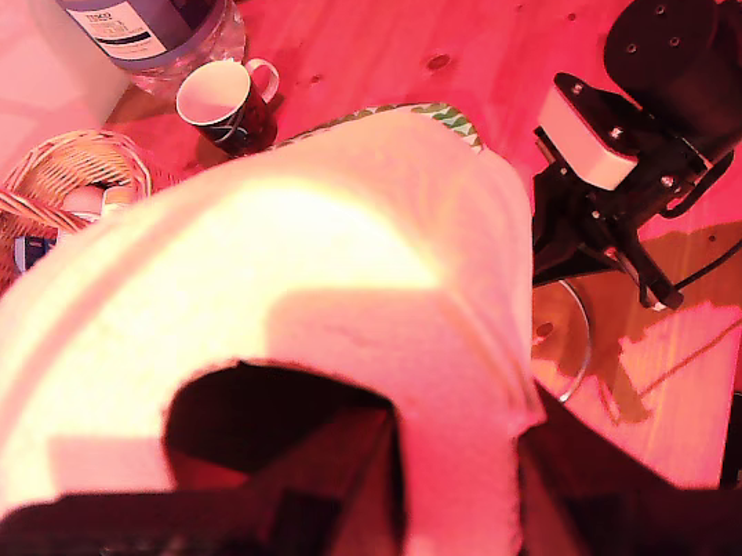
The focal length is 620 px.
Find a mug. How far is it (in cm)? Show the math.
Location: (221, 101)
Edge pixels: (227, 60), (227, 152)
Apparent size = 152 − 60 = 92 px
Real size ≈ 9.7 cm
Depth = focal length × real size / apparent size = 620 × 9.7 / 92 = 65.4 cm
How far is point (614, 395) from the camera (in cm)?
50.8
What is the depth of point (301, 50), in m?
0.76
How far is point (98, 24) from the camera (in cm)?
63.6
